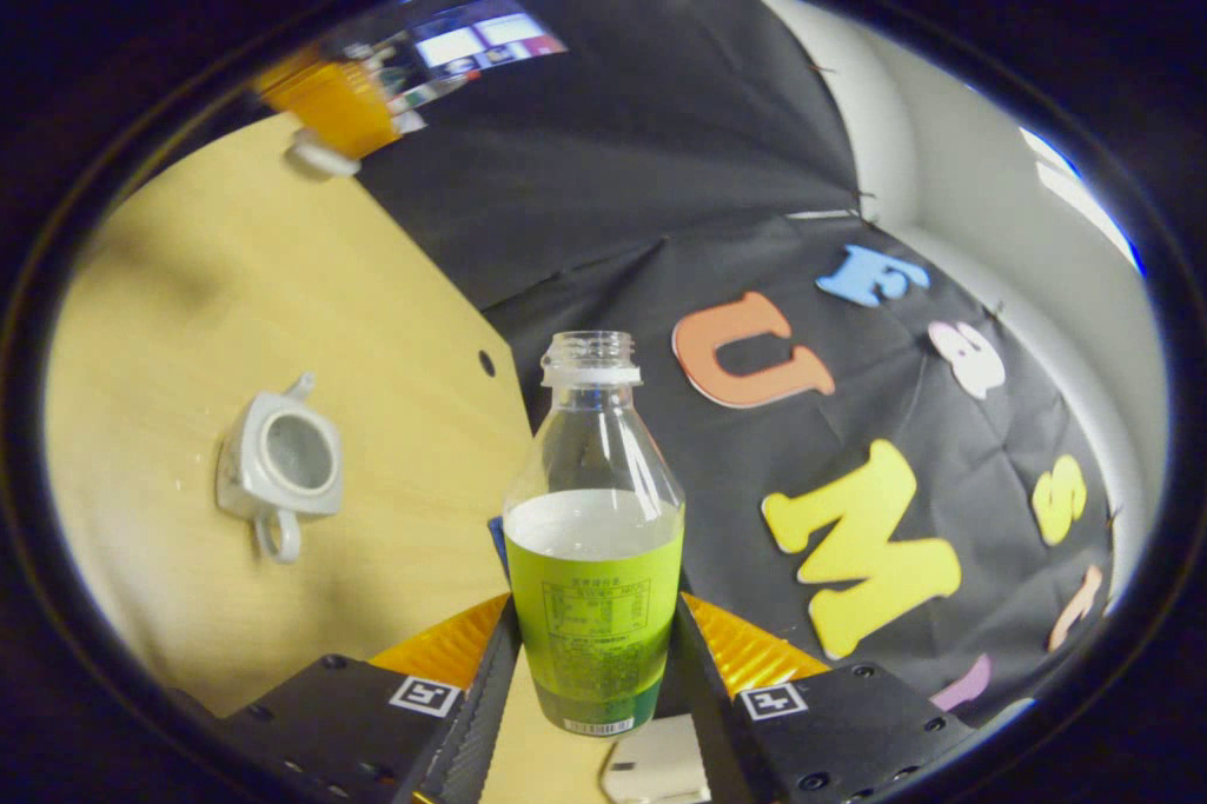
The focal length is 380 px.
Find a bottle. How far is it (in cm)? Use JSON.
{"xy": [592, 510], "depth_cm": 9.9}
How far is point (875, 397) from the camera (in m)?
0.606
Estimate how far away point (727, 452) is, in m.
0.616
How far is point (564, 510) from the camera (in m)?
0.100
